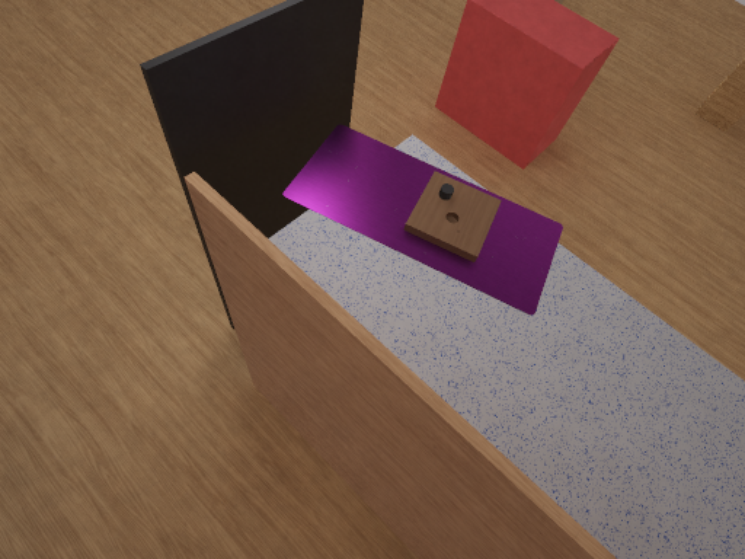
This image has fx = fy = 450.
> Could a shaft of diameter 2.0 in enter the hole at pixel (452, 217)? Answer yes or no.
no
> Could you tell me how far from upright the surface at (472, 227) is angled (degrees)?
approx. 90 degrees
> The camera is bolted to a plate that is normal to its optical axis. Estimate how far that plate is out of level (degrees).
approx. 30 degrees
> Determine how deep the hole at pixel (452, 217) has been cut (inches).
approx. 0.6 in
